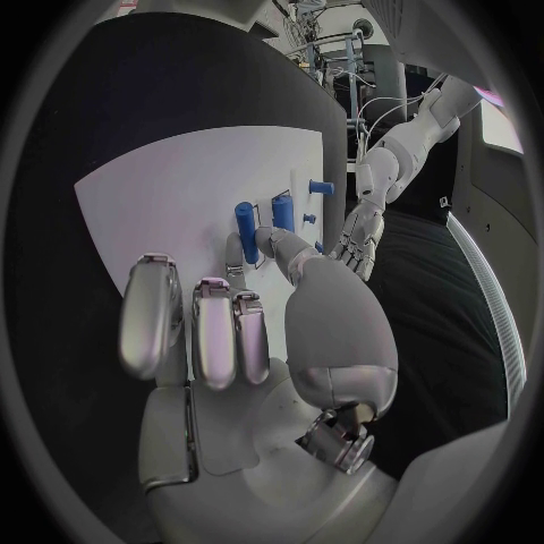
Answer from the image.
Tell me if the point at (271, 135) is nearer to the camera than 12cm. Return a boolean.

false

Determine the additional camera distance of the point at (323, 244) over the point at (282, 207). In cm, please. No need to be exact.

24

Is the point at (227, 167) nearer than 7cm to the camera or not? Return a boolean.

false

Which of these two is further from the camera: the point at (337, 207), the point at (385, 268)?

point at (385, 268)

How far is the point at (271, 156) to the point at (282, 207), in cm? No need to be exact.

6

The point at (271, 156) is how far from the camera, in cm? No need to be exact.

17

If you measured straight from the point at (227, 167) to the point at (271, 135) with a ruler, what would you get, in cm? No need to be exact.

8

